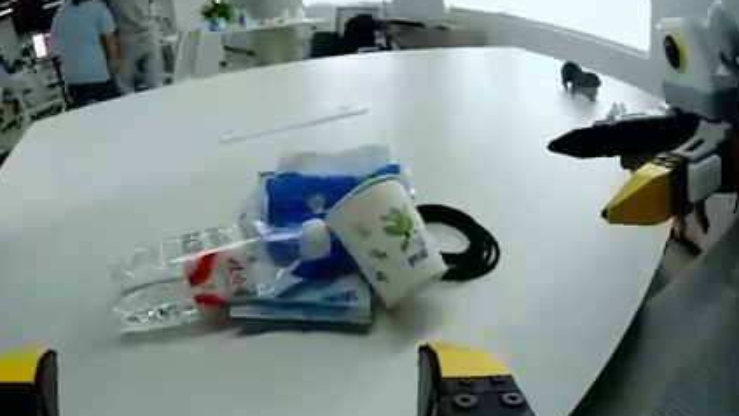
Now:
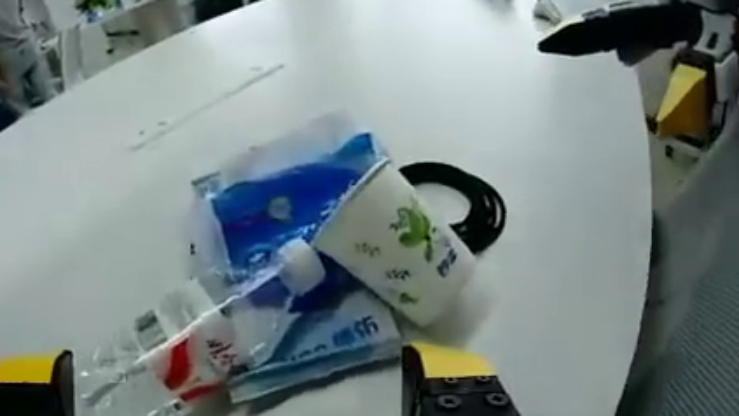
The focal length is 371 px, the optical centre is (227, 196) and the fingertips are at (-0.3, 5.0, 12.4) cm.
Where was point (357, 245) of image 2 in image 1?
[354, 226]
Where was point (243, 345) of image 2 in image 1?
[254, 279]
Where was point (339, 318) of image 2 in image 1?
[332, 288]
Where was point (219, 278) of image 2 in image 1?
[254, 228]
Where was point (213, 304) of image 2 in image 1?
[242, 238]
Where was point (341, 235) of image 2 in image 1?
[345, 216]
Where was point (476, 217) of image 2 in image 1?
[471, 253]
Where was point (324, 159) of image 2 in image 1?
[360, 176]
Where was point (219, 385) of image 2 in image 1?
[225, 301]
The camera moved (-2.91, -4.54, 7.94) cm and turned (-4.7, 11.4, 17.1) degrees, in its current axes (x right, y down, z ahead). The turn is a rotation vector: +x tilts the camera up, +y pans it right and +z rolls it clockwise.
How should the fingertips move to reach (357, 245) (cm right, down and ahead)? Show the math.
Same point in image 1: (354, 226)
Lens distortion: small
With the camera's turn undone = (354, 226) rotated by (4.7, -11.4, -17.1) degrees = (275, 169)
Shift in x = 275 - 357 = -82 px
Pixels from centre = 275 - 227 = 48 px
Depth = (focal length * move right - pixels from centre * move ahead) / shift = (371 * (-2.91) - 48 * 7.94) / (-82) = (-1079.61 - 381.12) / (-82) = -1460.73 / (-82) = 17.8 cm
Right of the camera ≈ 6.6 cm
Down from the camera ≈ 2.5 cm
Offset = (right, down, depth) - fingertips = (6.6, 2.5, 17.8) - (-0.3, 5.0, 12.4) = (6.9, -2.5, 5.4) cm
Is that point where the fingertips would close? no
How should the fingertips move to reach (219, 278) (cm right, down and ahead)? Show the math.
Same point in image 1: (254, 228)
Lens distortion: small
With the camera's turn undone = (254, 228) rotated by (4.7, -11.4, -17.1) degrees = (185, 200)
Shift in y = 200 - 278 = -78 px
Pixels from centre = 200 - 196 = 4 px
Depth = (focal length * move down - pixels from centre * move ahead) / shift = (371 * (-4.54) - 4 * 7.94) / (-78) = (-1684.34 - 31.76) / (-78) = -1716.1 / (-78) = 22.0 cm
Right of the camera ≈ -0.5 cm
Down from the camera ≈ 5.0 cm
Offset = (right, down, depth) - fingertips = (-0.5, 5.0, 22.0) - (-0.3, 5.0, 12.4) = (-0.2, 0.0, 9.6) cm
Is that point where the fingertips would close? no
